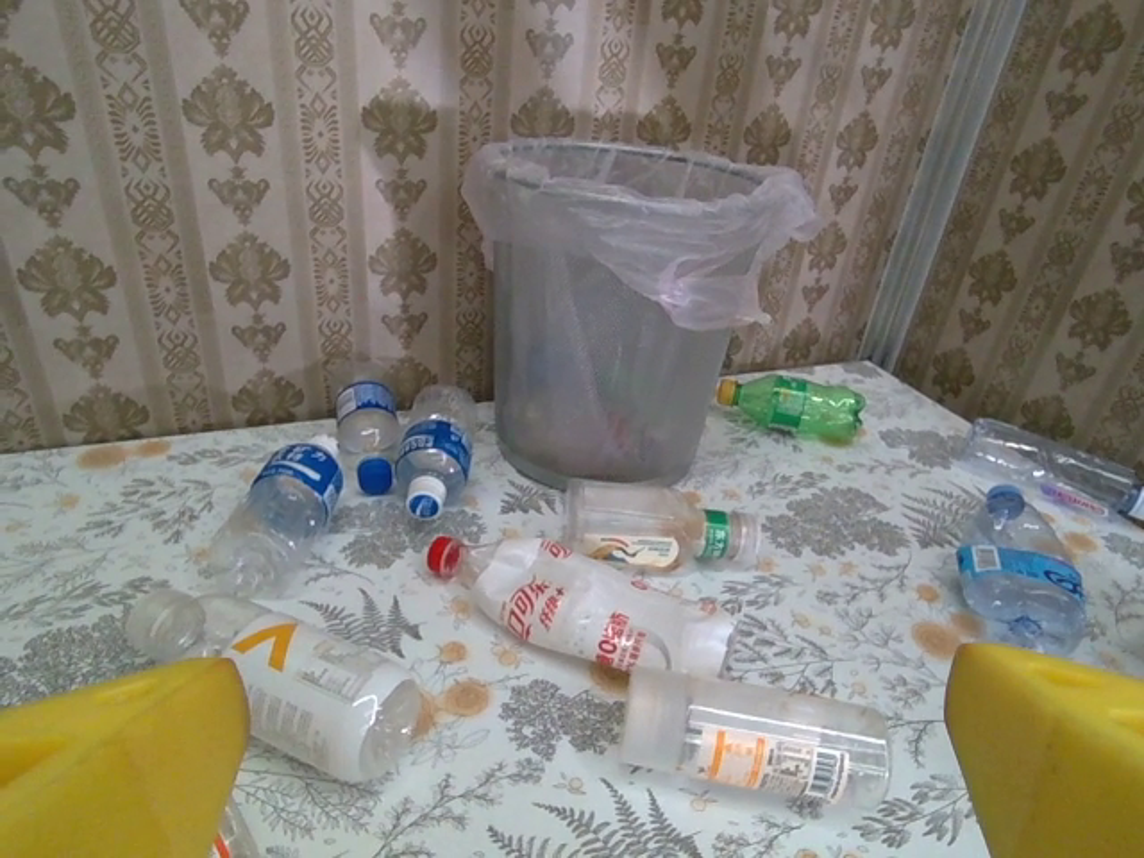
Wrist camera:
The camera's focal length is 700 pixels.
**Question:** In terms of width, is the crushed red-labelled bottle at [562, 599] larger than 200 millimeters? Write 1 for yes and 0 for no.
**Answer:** 0

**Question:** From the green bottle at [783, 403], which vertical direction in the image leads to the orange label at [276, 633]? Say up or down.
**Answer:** Down.

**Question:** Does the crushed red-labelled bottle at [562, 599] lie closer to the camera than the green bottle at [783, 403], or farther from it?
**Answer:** Closer.

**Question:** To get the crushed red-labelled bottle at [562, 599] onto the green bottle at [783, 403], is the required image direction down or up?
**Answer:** Up.

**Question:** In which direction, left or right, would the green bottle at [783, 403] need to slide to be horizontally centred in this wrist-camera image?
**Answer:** Left.

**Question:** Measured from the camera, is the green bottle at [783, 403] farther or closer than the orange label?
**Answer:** Farther.

